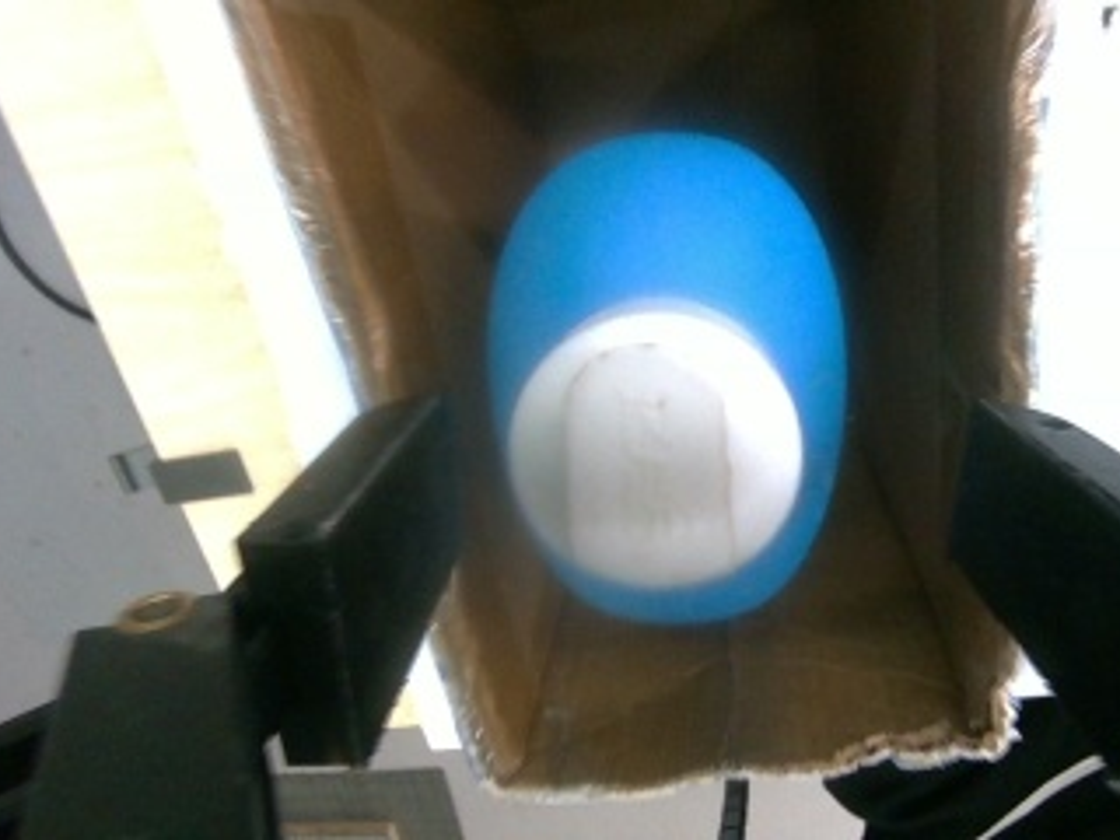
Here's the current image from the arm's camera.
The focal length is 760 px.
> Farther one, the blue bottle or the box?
It's the box.
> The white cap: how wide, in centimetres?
About 3 centimeters, judging by the image.
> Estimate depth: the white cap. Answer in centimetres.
Around 8 centimeters.
